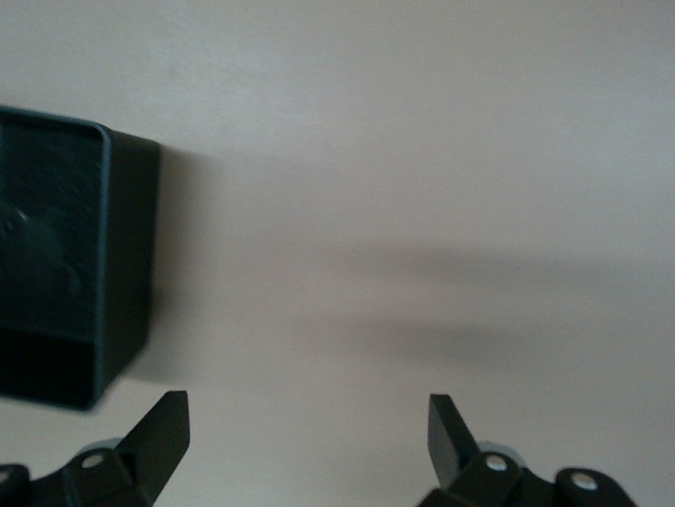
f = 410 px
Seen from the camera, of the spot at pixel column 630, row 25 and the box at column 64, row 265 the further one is the box at column 64, row 265.
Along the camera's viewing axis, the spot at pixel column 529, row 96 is 0.37 meters out.
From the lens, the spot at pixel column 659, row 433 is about 0.43 meters away.
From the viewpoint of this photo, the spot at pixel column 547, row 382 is 0.42 meters away.
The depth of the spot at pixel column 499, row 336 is 0.42 meters.
